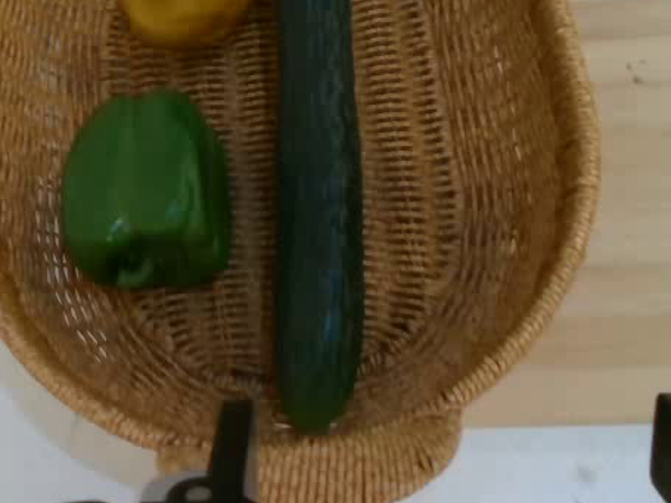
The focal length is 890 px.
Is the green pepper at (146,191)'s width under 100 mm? yep
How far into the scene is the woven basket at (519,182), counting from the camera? approx. 407 mm
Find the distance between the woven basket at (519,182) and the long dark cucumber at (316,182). approx. 96 mm
